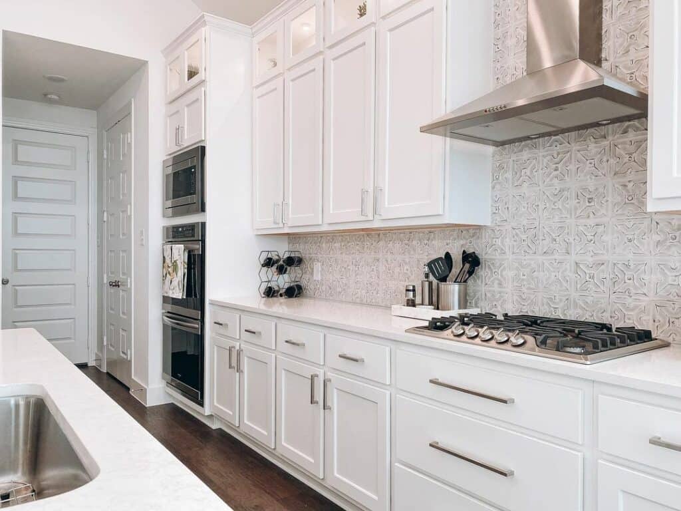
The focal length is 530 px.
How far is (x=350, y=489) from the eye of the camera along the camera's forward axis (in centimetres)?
227

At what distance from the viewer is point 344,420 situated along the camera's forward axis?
7.55 feet

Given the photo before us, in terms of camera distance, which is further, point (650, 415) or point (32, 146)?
point (32, 146)

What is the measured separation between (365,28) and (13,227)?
13.6 feet

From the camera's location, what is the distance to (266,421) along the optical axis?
286 cm

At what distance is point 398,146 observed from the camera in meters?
2.46

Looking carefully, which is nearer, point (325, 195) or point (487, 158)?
point (487, 158)

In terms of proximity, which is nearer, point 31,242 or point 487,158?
point 487,158

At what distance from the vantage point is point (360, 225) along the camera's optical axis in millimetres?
2732

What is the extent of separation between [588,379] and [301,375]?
1449 mm

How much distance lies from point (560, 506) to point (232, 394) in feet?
7.03

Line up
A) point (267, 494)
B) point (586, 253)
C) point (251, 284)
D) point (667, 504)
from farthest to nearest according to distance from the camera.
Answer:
1. point (251, 284)
2. point (267, 494)
3. point (586, 253)
4. point (667, 504)

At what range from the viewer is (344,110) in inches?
110

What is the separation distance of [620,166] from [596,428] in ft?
3.32

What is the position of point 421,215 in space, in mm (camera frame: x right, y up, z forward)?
(360, 178, 2346)

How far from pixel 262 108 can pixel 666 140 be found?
103 inches

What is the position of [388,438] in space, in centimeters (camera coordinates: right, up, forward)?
(19, -71, 207)

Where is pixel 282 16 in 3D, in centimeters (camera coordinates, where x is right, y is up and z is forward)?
(-36, 148, 331)

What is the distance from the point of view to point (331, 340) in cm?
238

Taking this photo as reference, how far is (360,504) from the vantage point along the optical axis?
222 cm

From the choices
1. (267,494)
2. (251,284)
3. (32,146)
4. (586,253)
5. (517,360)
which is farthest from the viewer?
(32,146)

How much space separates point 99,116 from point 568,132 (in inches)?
186

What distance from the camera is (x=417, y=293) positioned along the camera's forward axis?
2840 millimetres
